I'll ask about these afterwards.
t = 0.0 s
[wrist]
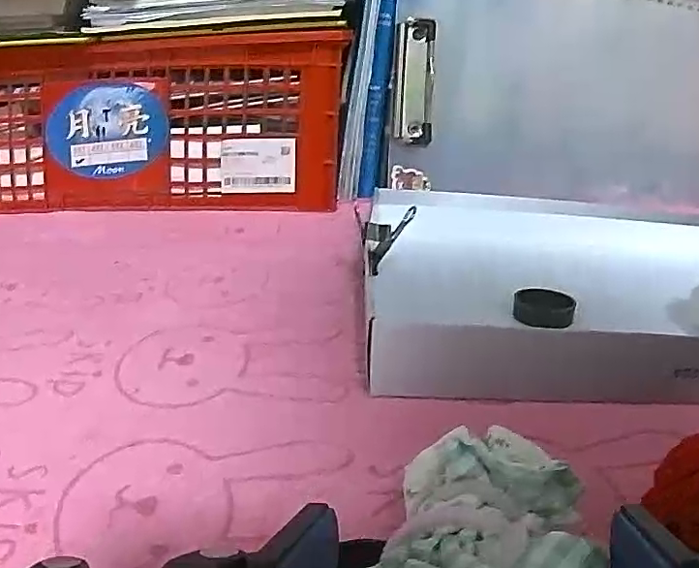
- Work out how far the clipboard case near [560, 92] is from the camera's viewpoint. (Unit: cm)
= 55
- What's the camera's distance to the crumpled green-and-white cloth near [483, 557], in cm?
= 14
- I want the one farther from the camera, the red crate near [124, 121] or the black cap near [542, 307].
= red crate
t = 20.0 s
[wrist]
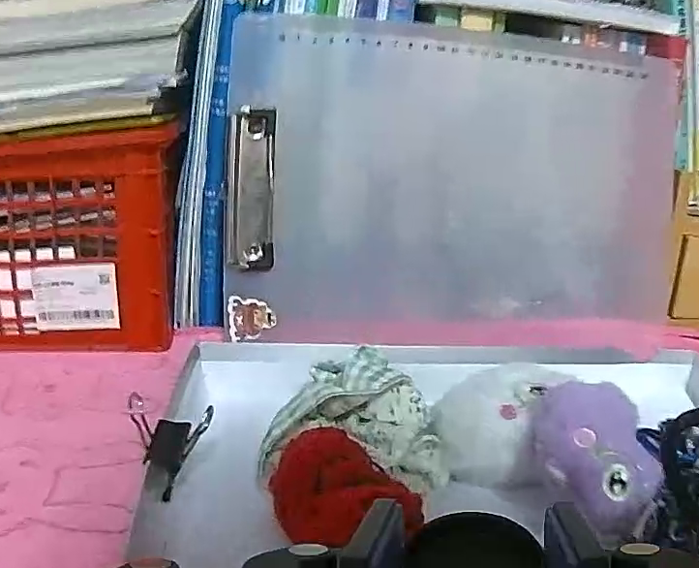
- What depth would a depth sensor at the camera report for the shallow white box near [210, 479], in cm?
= 31
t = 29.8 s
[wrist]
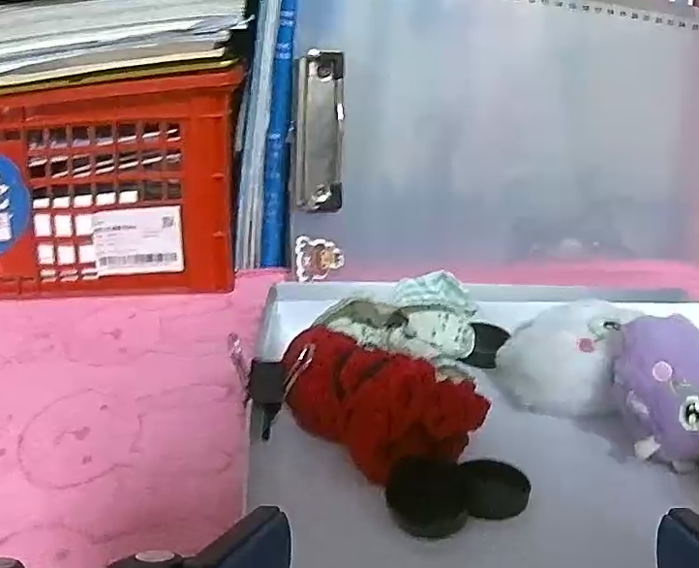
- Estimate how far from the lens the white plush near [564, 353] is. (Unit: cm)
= 33
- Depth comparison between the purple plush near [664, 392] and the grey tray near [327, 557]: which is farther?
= purple plush
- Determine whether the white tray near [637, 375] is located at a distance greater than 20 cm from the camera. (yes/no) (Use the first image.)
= Yes
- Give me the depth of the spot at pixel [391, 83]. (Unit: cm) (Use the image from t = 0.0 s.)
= 53
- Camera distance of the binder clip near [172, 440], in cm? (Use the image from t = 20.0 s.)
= 29
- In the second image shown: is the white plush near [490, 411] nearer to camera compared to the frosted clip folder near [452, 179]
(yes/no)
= Yes
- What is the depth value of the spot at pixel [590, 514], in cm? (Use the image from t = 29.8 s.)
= 27
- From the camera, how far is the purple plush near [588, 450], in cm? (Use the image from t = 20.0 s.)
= 28
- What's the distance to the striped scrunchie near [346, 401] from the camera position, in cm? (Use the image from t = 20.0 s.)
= 32
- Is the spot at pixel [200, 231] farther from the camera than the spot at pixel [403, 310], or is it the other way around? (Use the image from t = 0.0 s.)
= spot at pixel [200, 231]
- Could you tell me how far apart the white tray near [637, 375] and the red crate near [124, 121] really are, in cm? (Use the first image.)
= 43
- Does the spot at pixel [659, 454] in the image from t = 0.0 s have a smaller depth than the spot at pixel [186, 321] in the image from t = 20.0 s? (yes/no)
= Yes
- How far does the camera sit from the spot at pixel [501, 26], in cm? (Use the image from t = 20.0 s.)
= 49
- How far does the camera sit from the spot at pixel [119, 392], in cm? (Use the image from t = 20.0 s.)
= 40
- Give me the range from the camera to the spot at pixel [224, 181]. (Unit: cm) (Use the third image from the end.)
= 56
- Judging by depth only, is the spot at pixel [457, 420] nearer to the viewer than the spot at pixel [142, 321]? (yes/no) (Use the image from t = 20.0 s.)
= Yes
